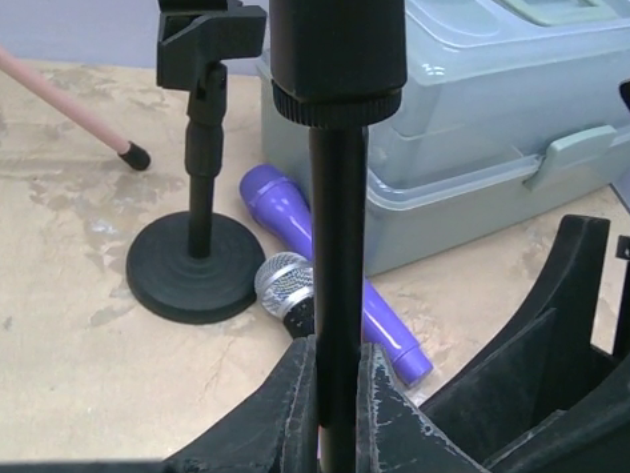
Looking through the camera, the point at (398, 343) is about 43.4 centimeters away.
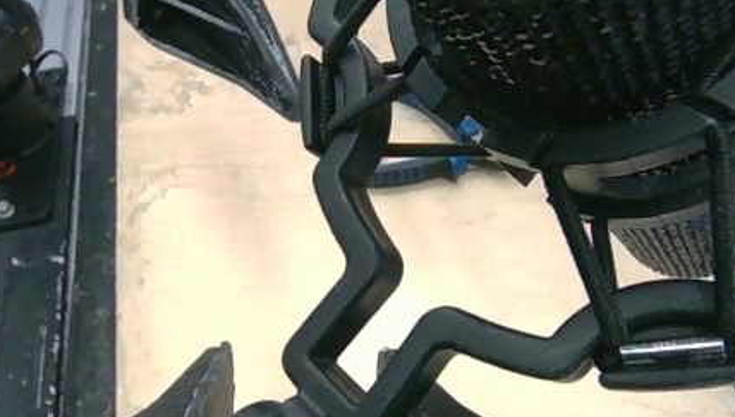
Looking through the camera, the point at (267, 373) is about 46.9 centimeters away.
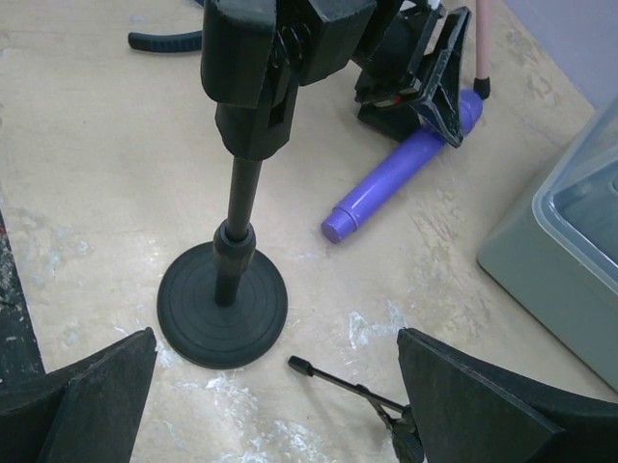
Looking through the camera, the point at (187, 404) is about 31.8 centimeters away.
